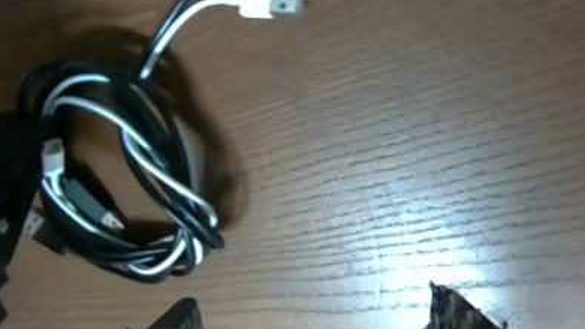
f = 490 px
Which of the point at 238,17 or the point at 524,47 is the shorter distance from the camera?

In the depth comparison of the point at 238,17 and the point at 524,47, the closer one is the point at 524,47.

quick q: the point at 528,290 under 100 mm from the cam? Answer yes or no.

No.

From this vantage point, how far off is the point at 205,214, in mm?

The scene depth at the point at 205,214 is 235 mm.

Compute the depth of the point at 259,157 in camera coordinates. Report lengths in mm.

From the viewpoint of this photo, the point at 259,157 is 233 mm away.

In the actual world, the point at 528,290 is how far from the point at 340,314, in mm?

Measured point to point, the point at 528,290 and the point at 340,314 are 90 mm apart.

